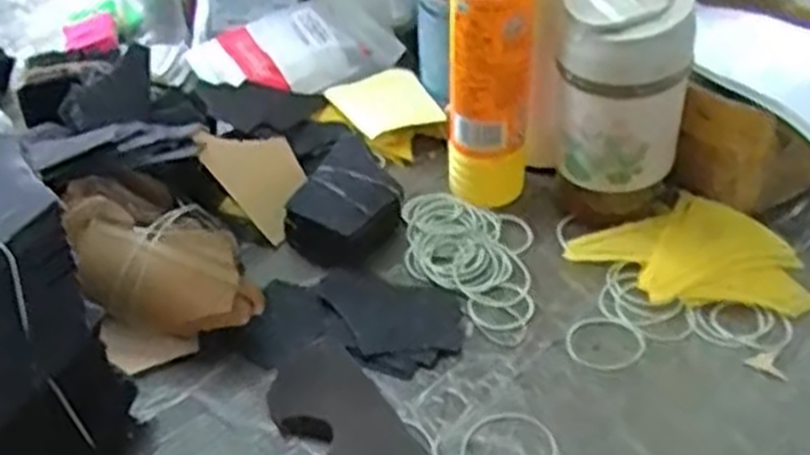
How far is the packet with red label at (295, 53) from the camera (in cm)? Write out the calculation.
Edge pixels: (186, 60), (404, 48)
True size: about 19.3 cm
Apparent size = sqrt((404 - 186)^2 + (60 - 48)^2) = 218 px
Focal length: about 910 px
Depth = focal length * true size / apparent size = 910 * 19.3 / 218 = 80.6 cm
